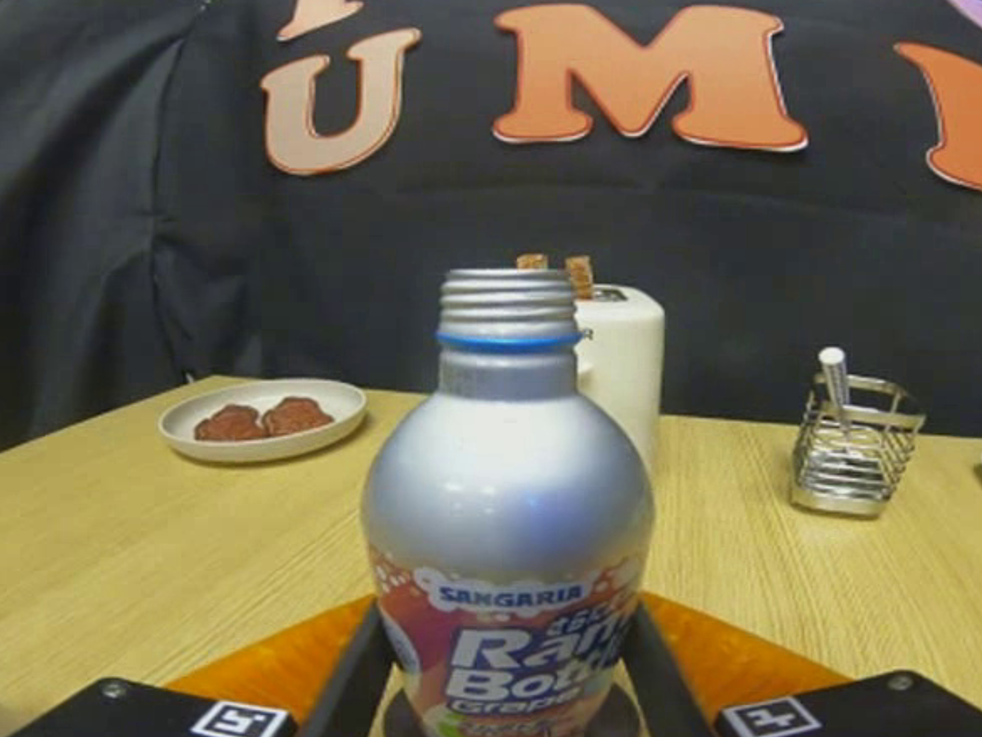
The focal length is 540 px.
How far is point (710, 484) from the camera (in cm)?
41.1
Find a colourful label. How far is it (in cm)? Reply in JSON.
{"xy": [502, 645], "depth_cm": 10.9}
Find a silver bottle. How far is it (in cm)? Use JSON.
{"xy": [511, 507], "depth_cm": 9.9}
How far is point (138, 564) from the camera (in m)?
0.285
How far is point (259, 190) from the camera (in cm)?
78.3
